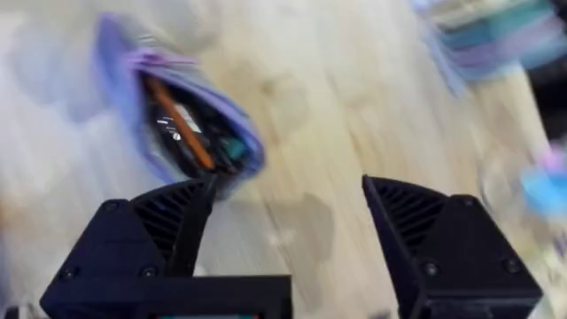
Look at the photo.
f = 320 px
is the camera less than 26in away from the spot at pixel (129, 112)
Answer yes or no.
Yes.
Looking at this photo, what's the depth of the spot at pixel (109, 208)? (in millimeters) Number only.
143
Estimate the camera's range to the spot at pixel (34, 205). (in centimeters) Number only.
33.7
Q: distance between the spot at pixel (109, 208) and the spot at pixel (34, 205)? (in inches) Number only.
10.6
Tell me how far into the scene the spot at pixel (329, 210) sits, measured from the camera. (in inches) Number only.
16.3
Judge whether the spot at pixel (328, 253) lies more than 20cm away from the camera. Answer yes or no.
Yes.
